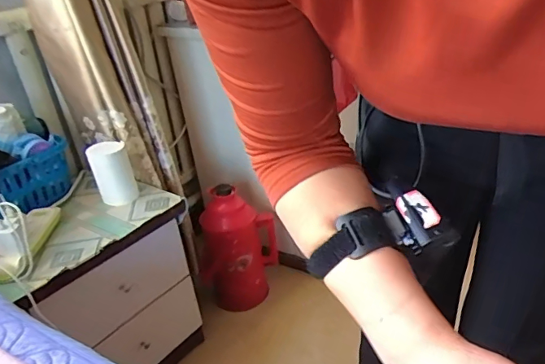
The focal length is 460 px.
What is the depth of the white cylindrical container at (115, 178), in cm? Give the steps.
Edges: (102, 141), (122, 206)
Real span ≈ 14.5 cm
Span in the image = √((122 − 102)² + (206 − 141)²) = 68 px
Depth = focal length × real span ÷ span in the image = 460 × 14.5 ÷ 68 = 98.1 cm
